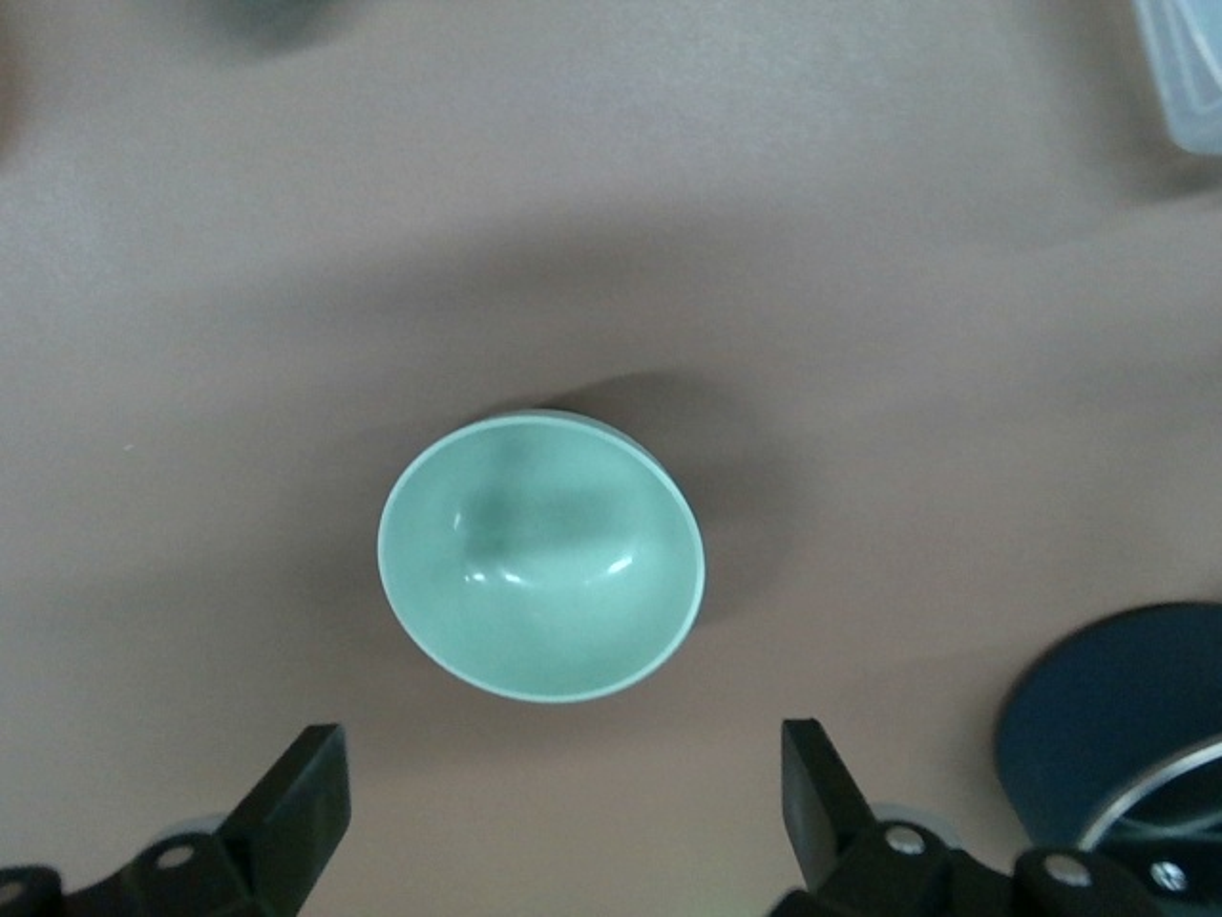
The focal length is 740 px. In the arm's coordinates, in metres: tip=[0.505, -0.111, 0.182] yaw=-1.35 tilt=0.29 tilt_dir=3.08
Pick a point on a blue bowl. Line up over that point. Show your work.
Blue bowl: at (541, 553)
Where the gripper would land: (619, 444)
Offset right in the image ≈ -0.038 m
Offset up in the image ≈ -0.058 m
Image right, in the arm's axes = (cos(yaw), sin(yaw)) = (cos(-1.35), sin(-1.35)) = (0.219, -0.976)
Image up, in the arm's axes = (-sin(yaw), cos(yaw)) = (0.976, 0.219)
Move = offset right × image right + offset up × image up = -0.038 × (0.219, -0.976) + (-0.058) × (0.976, 0.219) = (-0.065, 0.024) m
Target = tip + move = (0.505, -0.111) + (-0.065, 0.024) = (0.440, -0.087) m
Distance to move = √((-0.065)² + 0.024²) = 0.069 m
Already lined up (within 0.02 m)? 0.069 ≥ 0.02, so no
